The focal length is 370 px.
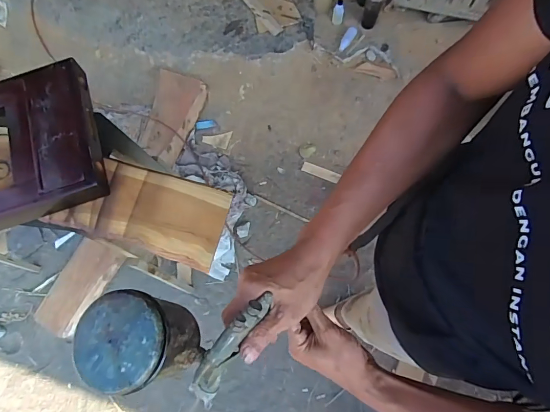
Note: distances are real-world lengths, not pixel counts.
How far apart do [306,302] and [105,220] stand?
46.8 cm

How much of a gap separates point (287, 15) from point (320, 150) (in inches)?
23.34

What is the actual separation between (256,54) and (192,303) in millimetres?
1047

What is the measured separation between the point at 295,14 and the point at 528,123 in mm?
1503

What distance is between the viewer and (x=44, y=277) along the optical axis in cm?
140.0

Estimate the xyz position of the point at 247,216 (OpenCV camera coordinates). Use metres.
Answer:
(-0.111, 0.043, 1.469)

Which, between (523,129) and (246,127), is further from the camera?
(246,127)

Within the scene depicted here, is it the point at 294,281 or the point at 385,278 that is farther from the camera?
the point at 385,278

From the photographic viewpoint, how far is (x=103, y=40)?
5.373ft

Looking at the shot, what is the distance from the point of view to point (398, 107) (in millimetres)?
410

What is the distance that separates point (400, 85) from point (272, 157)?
0.579 meters

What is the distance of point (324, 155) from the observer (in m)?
1.522

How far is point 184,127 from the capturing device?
60.71 inches

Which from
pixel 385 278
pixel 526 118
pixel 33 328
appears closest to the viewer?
pixel 526 118

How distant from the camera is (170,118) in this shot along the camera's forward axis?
153.5 centimetres

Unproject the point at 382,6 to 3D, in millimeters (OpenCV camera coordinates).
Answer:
(420, -787, 1501)

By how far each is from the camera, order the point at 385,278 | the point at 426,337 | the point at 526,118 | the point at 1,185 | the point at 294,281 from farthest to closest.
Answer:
the point at 1,185 → the point at 385,278 → the point at 426,337 → the point at 294,281 → the point at 526,118

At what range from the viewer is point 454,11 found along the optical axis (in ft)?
4.651

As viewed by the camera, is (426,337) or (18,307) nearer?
(426,337)

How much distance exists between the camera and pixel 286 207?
58.49 inches

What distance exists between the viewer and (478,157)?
0.362 m

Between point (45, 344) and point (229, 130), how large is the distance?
1.090 meters

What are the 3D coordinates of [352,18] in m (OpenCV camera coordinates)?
(0.315, -0.767, 1.549)
